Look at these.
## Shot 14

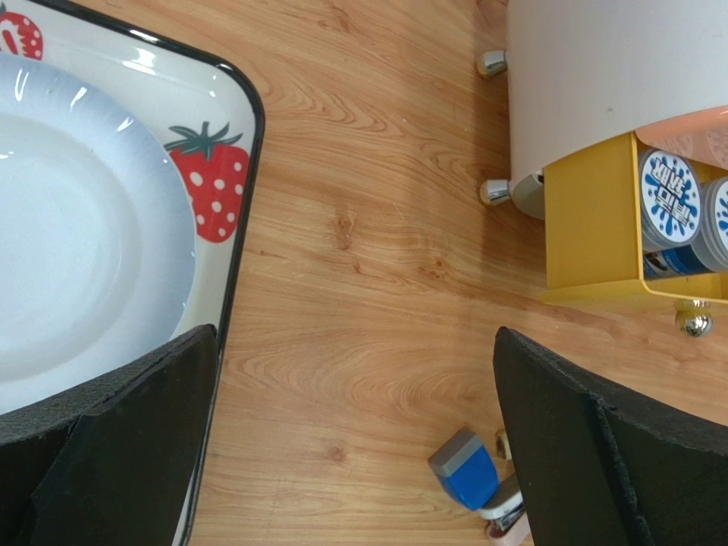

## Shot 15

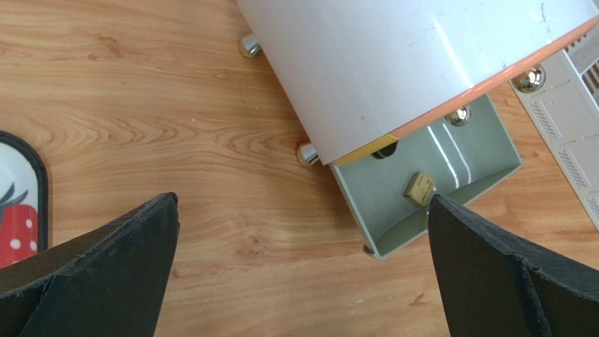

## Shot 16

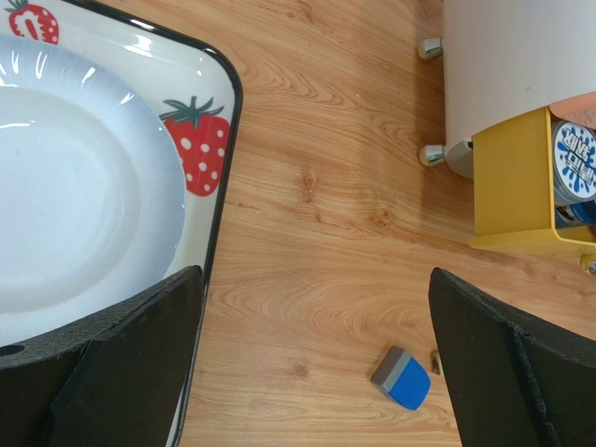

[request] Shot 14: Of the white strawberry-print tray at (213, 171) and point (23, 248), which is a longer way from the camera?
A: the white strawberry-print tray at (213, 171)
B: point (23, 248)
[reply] A: the white strawberry-print tray at (213, 171)
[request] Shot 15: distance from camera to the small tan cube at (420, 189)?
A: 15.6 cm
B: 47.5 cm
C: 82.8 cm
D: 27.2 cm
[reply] B: 47.5 cm
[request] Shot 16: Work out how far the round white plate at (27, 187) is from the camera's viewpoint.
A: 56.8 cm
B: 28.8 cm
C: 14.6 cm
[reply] B: 28.8 cm
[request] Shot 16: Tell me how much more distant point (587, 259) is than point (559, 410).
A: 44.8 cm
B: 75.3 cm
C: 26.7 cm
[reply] C: 26.7 cm
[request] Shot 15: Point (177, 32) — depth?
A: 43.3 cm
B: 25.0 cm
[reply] A: 43.3 cm
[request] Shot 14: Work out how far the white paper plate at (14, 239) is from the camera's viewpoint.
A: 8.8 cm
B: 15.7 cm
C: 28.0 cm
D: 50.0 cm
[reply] C: 28.0 cm
